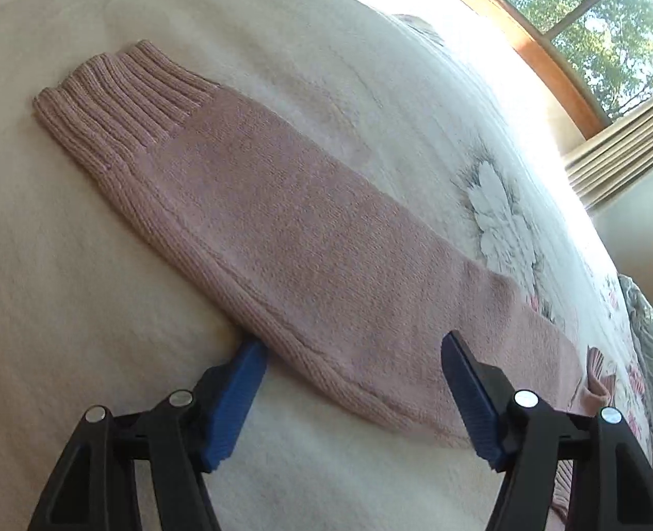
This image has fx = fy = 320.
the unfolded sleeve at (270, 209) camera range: 147 millimeters
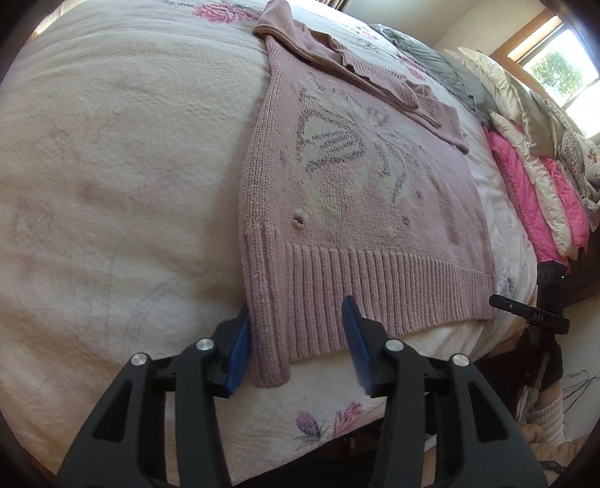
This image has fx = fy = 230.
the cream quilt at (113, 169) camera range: 88 millimeters
